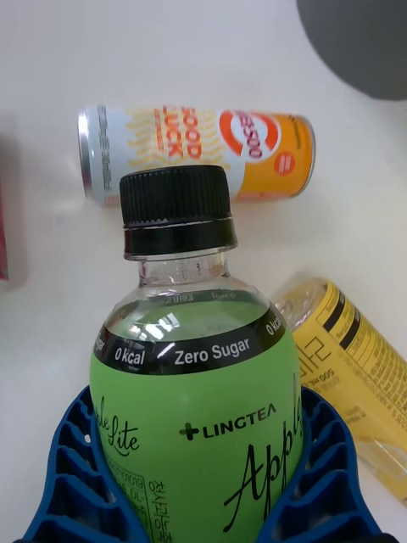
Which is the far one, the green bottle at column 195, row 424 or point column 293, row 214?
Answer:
Point column 293, row 214.
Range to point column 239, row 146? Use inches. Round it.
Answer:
Approx. 7 inches.
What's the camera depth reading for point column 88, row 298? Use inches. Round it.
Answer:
Approx. 8 inches.
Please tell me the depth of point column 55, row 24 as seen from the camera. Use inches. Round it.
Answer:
Approx. 9 inches.
